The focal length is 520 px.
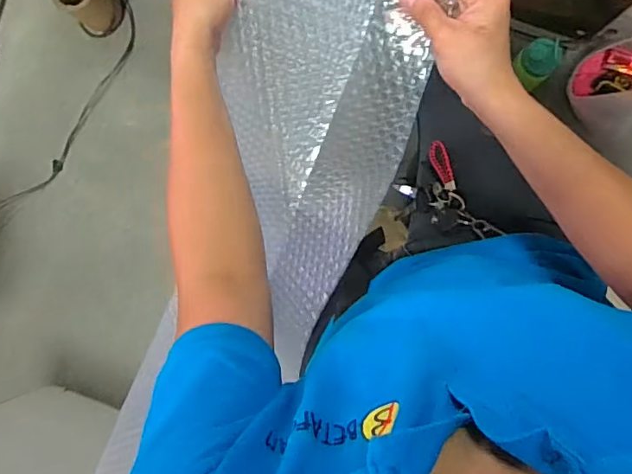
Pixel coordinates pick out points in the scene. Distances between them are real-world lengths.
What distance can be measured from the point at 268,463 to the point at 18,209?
52.25 inches

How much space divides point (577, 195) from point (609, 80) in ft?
2.55

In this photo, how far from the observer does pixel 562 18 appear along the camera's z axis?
0.88m

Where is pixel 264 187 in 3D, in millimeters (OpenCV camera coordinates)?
(-49, -48, 506)

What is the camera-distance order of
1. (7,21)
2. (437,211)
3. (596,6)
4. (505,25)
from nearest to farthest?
(505,25), (437,211), (596,6), (7,21)

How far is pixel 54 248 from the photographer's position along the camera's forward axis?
4.557 feet

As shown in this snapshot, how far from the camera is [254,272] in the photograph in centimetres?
41.5

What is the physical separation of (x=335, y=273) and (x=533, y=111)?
245 millimetres

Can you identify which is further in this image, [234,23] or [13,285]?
[13,285]

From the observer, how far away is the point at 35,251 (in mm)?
1378

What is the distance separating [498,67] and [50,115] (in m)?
1.46

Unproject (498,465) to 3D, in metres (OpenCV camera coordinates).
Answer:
(0.088, 0.110, 0.241)

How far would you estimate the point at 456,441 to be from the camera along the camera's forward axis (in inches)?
10.25

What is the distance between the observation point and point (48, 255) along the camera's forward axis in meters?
1.39

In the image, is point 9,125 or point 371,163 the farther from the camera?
point 9,125

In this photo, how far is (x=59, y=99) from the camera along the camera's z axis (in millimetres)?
1515

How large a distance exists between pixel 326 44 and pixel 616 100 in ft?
2.79

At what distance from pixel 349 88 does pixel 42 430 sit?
0.92 meters

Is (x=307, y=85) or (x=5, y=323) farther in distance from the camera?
(x=5, y=323)

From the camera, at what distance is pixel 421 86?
0.43 m

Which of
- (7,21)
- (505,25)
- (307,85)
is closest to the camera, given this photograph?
(505,25)

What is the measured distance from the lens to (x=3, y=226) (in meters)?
1.36

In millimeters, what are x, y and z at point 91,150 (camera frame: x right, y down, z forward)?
(-569, -219, 1353)
